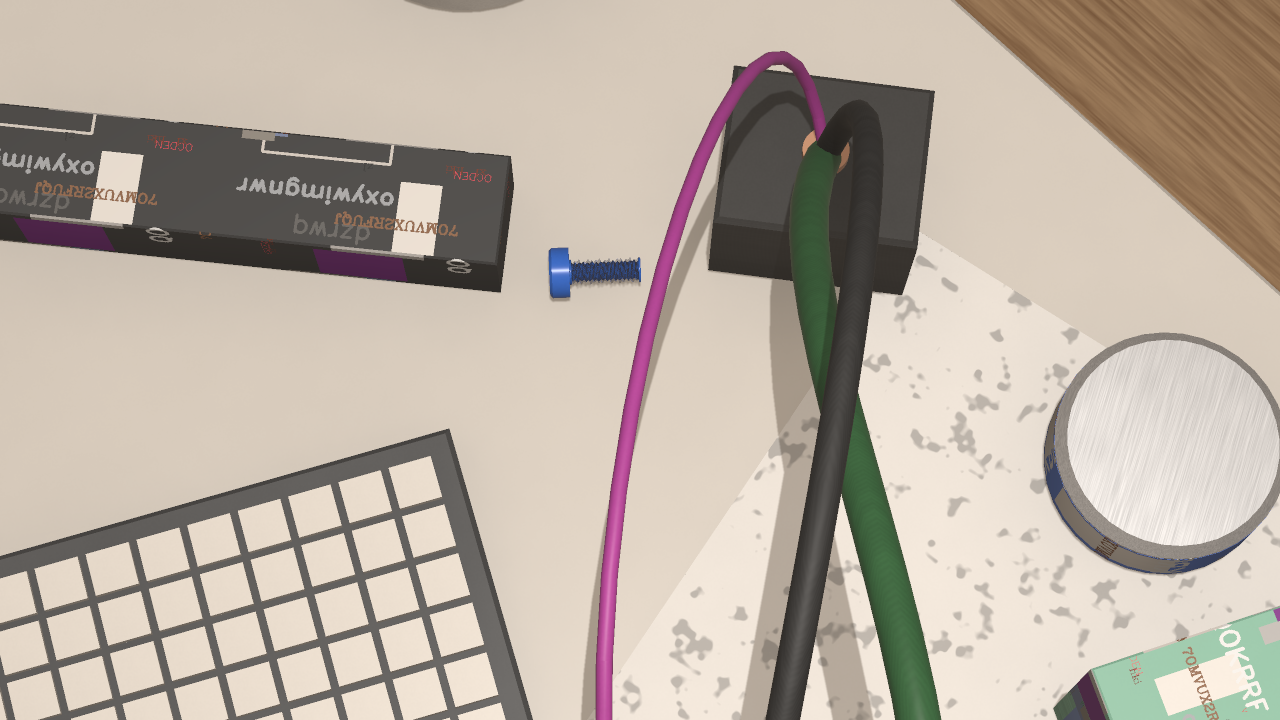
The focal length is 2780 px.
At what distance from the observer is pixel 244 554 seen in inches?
39.99

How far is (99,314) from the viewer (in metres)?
1.055

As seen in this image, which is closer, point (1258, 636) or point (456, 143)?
point (1258, 636)

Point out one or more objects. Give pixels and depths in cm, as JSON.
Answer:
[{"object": "can", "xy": [1164, 453], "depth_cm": 100.6}]

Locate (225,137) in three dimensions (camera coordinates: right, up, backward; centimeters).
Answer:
(-15.4, 8.3, -103.8)

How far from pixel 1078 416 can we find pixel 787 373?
0.368 feet

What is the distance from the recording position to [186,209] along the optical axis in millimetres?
1030

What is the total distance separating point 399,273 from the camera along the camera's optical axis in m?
1.048

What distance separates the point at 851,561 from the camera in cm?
103.0

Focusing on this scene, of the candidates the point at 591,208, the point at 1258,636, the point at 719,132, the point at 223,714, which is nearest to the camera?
the point at 719,132

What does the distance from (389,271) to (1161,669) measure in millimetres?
323

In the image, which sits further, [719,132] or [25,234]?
[25,234]

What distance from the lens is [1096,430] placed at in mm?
1009

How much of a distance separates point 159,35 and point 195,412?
0.504 ft

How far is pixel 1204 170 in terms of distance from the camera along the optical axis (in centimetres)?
171.9

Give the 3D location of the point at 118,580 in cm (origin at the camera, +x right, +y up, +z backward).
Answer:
(-18.9, -8.0, -101.0)

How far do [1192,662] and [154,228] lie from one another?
15.96 inches

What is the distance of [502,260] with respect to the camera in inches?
41.33
